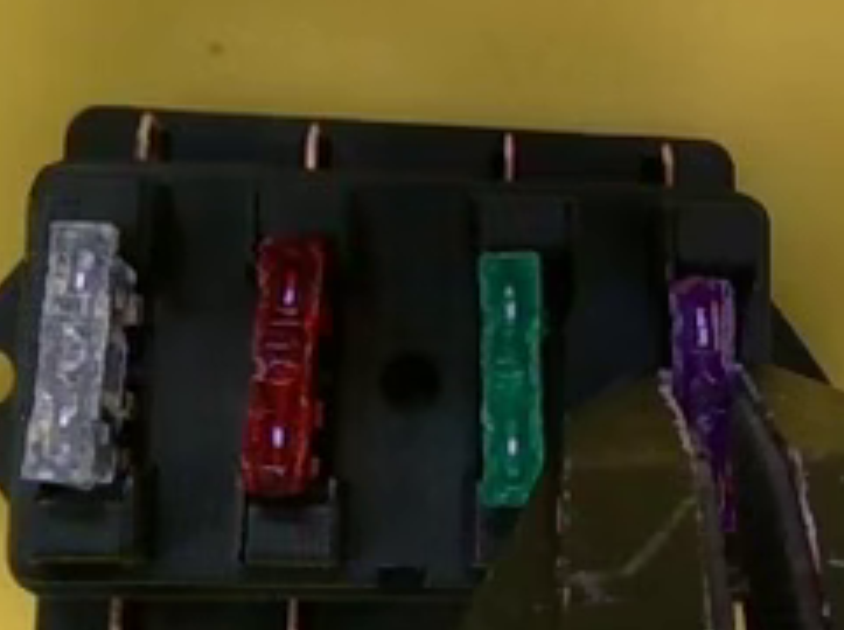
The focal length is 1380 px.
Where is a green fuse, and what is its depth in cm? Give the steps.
Pixel: (509, 299)
Opposite edges: (513, 253), (513, 505)
Span in the image = 505 - 253 = 252 px
Actual span ≈ 2.2 cm
Depth = focal length * actual span / span in the image = 1380 * 2.2 / 252 = 12.0 cm
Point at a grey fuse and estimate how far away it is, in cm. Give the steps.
Pixel: (89, 299)
Opposite edges: (69, 484), (98, 223)
Span in the image = sqrt((98 - 69)^2 + (484 - 223)^2) = 263 px
Actual span ≈ 2.1 cm
Depth = focal length * actual span / span in the image = 1380 * 2.1 / 263 = 11.0 cm
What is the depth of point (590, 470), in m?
0.081
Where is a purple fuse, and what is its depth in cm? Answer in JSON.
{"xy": [705, 344], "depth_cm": 11.1}
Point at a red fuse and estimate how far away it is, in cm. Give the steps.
Pixel: (292, 264)
Opposite edges: (278, 499), (291, 241)
Span in the image = sqrt((291 - 278)^2 + (499 - 241)^2) = 258 px
Actual span ≈ 2.2 cm
Depth = focal length * actual span / span in the image = 1380 * 2.2 / 258 = 11.8 cm
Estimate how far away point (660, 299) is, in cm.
12.3
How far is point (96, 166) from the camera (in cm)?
11.8
